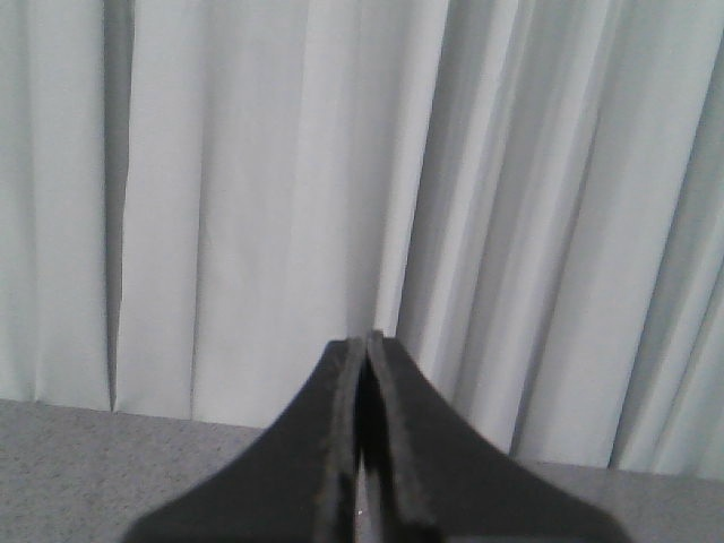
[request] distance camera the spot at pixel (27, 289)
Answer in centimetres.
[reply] 63.1 centimetres
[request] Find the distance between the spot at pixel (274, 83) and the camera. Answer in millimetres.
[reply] 616 millimetres
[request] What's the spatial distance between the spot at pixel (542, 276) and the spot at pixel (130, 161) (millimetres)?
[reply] 495 millimetres
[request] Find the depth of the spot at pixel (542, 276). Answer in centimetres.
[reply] 68.9 centimetres
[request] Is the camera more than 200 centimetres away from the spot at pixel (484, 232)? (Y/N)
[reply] N
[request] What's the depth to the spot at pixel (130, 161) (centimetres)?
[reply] 59.2 centimetres
